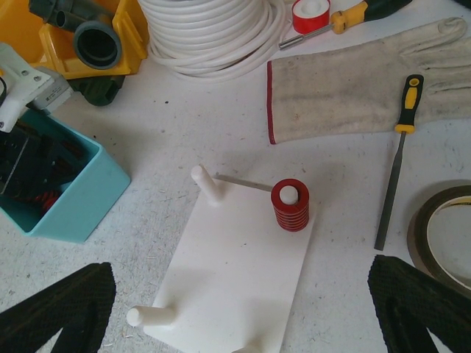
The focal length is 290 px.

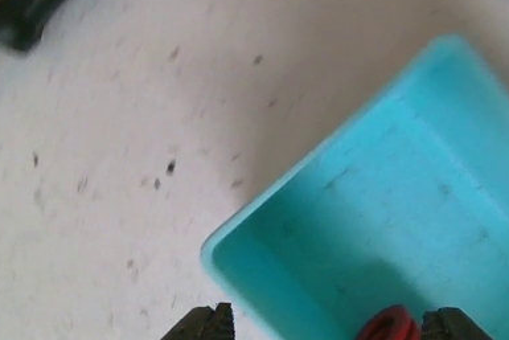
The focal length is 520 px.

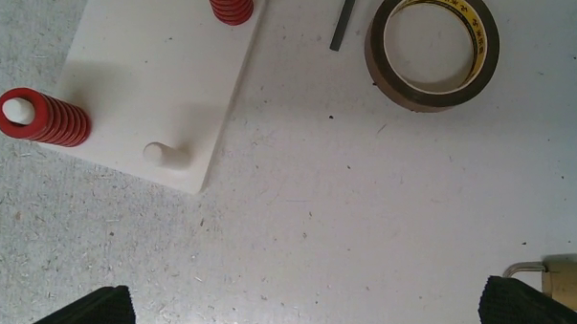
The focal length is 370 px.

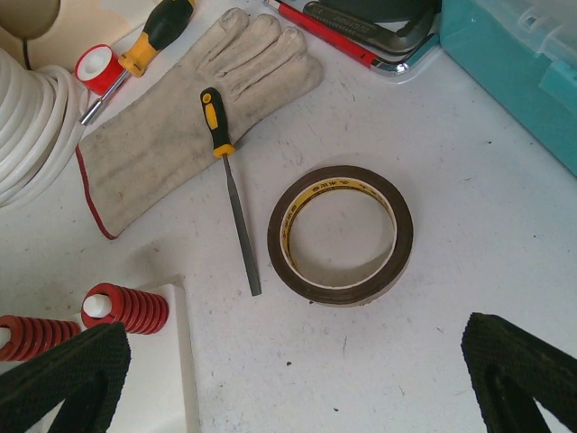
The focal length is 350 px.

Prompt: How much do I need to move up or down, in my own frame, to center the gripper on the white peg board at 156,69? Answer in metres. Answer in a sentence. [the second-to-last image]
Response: I'd say 0.019 m up.

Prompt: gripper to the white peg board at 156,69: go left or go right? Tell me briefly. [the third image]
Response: Left, judging by the image.

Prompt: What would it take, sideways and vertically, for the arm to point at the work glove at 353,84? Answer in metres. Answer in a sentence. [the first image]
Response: I'd say 0.128 m to the right and 0.021 m up.

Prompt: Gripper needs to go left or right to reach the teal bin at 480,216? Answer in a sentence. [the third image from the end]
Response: That's right.

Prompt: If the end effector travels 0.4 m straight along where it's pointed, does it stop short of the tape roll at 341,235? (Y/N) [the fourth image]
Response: N

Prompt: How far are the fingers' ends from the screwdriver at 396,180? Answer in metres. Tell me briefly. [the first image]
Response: Approximately 0.227 m.

